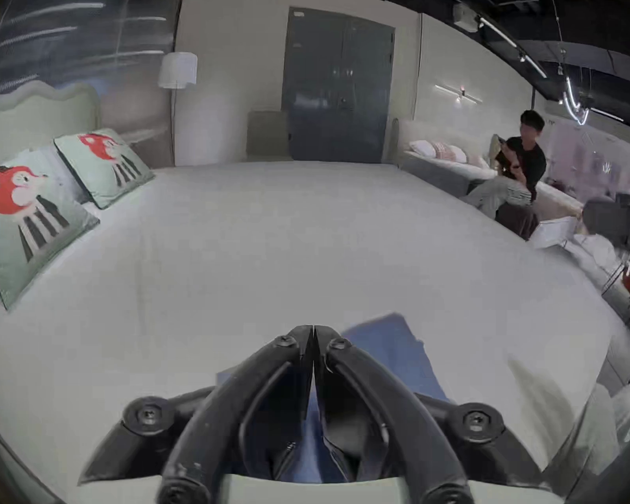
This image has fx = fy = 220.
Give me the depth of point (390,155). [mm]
2893 millimeters.
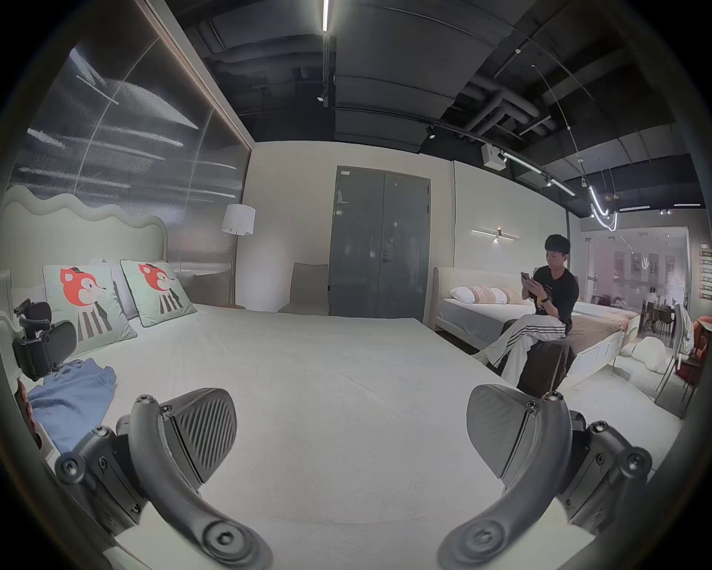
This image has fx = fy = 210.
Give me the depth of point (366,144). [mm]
2771 millimeters.
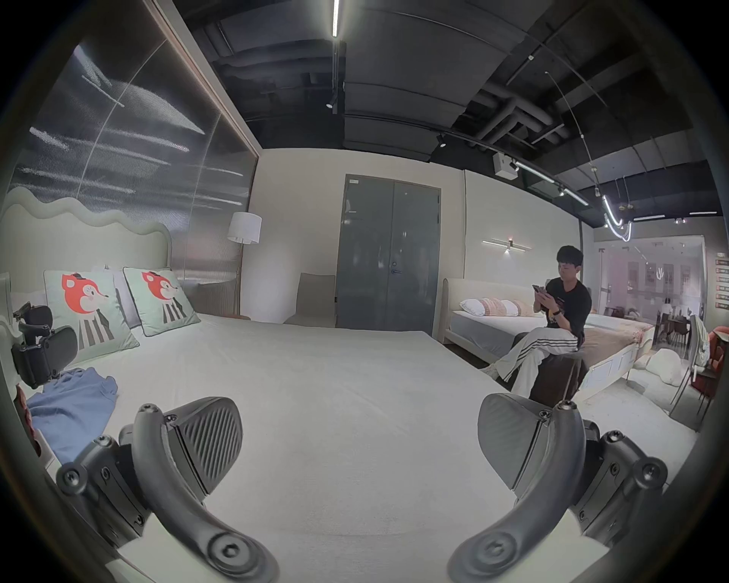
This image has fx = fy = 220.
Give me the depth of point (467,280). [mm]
2936 millimeters.
